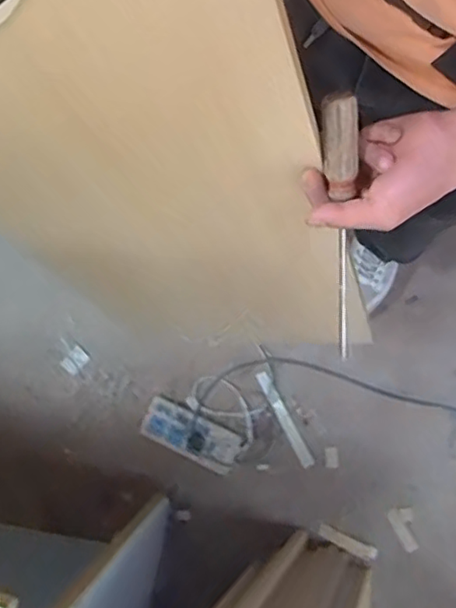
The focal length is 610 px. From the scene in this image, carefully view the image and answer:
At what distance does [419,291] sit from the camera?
51.45 inches

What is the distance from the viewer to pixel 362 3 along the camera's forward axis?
0.419 metres

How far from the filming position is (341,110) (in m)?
0.417

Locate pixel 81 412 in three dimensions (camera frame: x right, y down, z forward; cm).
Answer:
(-29.4, 20.3, 130.2)

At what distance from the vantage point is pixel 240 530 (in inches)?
49.39

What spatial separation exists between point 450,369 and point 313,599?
53.2 cm

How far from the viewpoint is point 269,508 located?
1272mm

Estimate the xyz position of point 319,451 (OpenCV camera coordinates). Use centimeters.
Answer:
(18.4, 27.5, 127.2)

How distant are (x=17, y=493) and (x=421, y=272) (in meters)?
0.919

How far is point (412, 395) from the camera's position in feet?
4.234

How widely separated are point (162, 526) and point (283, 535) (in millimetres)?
232

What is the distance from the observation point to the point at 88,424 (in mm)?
1298

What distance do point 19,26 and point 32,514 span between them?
106.9cm

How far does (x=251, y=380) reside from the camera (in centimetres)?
130.4

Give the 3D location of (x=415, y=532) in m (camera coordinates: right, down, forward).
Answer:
(0.359, 0.417, 1.246)

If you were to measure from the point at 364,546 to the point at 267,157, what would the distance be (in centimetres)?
100.9

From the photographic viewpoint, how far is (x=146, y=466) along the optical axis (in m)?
1.285

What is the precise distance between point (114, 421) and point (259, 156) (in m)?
0.944
